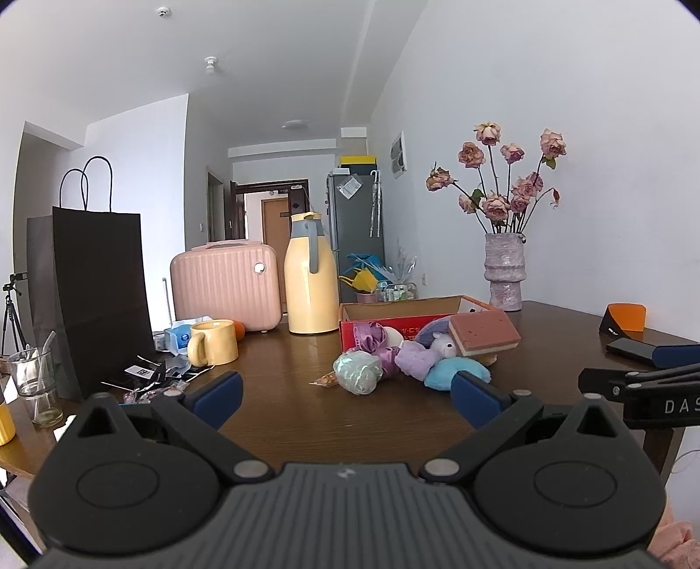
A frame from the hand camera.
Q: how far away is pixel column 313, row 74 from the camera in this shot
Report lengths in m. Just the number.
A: 2.66
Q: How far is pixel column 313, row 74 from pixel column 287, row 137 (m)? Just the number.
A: 1.84
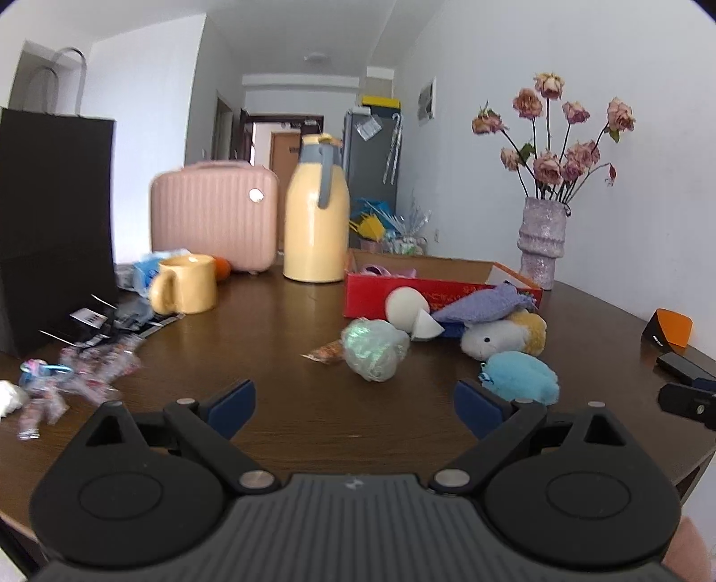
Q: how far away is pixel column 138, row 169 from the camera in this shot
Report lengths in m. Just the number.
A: 2.39
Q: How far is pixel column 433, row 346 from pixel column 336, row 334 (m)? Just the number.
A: 0.13
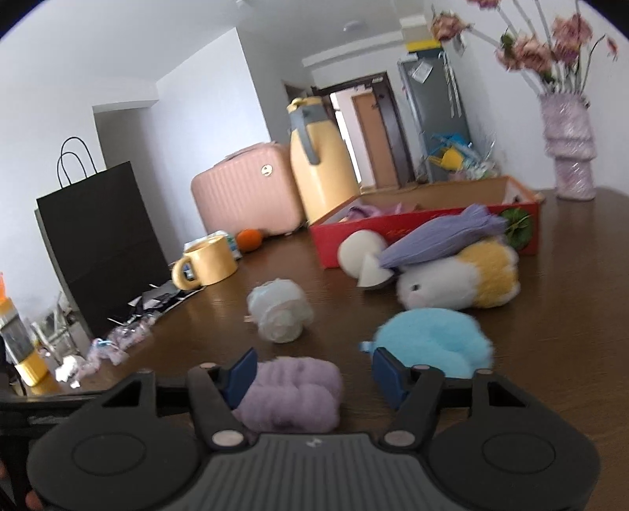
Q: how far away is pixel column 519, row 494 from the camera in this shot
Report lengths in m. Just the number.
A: 0.03
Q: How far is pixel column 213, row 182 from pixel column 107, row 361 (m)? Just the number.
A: 0.53
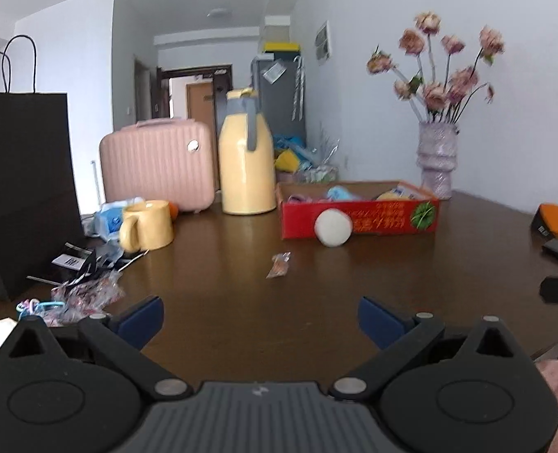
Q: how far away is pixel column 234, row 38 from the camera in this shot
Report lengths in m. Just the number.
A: 4.19
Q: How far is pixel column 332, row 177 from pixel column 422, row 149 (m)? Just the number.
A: 1.57
